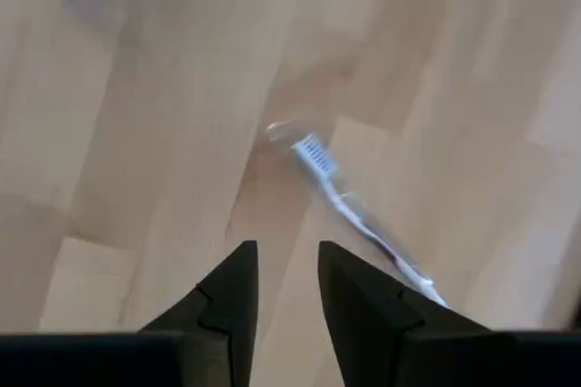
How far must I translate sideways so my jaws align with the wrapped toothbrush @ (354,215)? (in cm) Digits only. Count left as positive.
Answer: -5.3
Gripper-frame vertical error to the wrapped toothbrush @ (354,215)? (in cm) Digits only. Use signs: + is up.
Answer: -4.0
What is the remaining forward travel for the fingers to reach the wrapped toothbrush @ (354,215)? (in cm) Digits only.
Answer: 12.2
